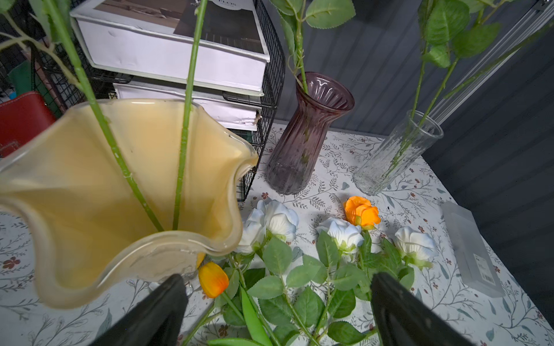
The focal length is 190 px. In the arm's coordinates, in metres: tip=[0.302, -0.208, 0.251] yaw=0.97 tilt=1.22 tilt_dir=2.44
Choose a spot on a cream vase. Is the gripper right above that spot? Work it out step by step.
Cream vase: pixel (75, 195)
Going straight down, the gripper lands at: (230, 333)
Gap right in the image: about -0.133 m
Gap up in the image: about 0.052 m
Image right, in the arm's axes = (cos(yaw), sin(yaw)) = (cos(0.97), sin(0.97)) = (0.565, 0.825)
Image up, in the arm's axes = (-sin(yaw), cos(yaw)) = (-0.825, 0.565)
Move = gap right * image right + gap up * image up = -0.133 * (0.565, 0.825) + 0.052 * (-0.825, 0.565) = (-0.118, -0.080) m
New position = tip + move = (0.302, -0.208) + (-0.118, -0.080) = (0.184, -0.288) m
Length of the move = sqrt((-0.118)^2 + (-0.080)^2) = 0.143 m
Lined up (within 0.02 m)? 0.143 >= 0.02, so no
